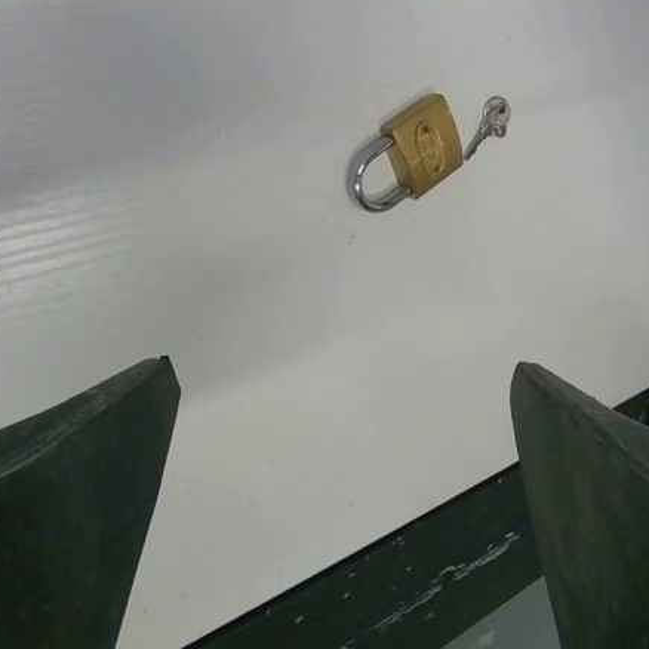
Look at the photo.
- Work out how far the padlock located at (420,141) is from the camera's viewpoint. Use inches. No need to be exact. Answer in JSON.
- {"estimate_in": 11}
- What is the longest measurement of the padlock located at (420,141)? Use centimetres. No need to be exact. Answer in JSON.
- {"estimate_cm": 6}
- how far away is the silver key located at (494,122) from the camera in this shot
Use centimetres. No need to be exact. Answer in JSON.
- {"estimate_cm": 32}
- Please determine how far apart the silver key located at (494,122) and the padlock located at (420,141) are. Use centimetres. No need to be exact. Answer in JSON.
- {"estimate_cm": 6}
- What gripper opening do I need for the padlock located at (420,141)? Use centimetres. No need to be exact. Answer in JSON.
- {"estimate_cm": 4}
